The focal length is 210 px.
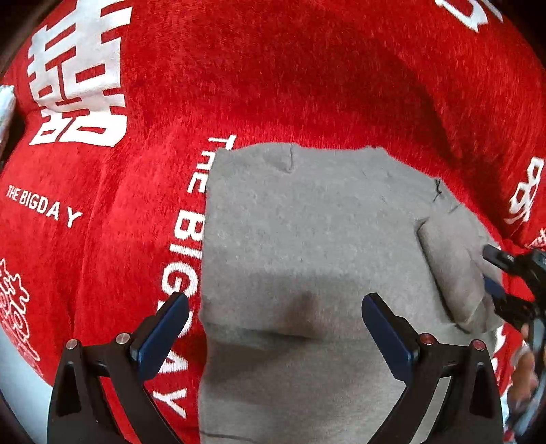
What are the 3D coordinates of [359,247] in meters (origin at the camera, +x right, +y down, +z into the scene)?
(0.077, 0.013, 0.182)

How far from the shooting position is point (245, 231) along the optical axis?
172 mm

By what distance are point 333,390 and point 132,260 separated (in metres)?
0.21

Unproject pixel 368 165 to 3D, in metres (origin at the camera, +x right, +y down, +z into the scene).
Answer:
(0.108, -0.078, 0.218)

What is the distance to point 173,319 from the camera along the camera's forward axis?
0.295 ft

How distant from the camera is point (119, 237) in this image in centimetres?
17.5

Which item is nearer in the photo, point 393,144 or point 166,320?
point 166,320

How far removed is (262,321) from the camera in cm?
14.9

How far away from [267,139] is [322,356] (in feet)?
0.76

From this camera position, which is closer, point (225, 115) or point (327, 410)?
point (327, 410)

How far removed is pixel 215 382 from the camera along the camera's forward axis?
128mm

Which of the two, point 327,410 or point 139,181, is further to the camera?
point 139,181

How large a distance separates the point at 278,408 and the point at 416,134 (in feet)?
1.08

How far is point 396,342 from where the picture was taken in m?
0.07

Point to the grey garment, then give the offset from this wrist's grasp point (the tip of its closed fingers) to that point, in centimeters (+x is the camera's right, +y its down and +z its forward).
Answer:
(307, 246), offset (2.8, -2.3, 4.4)

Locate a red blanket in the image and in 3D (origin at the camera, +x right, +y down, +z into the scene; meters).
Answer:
(239, 68), at (-0.039, -0.181, 0.179)

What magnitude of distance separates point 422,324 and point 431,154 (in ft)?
0.73

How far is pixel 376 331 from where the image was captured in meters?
0.09

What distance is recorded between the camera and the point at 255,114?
22.3 cm
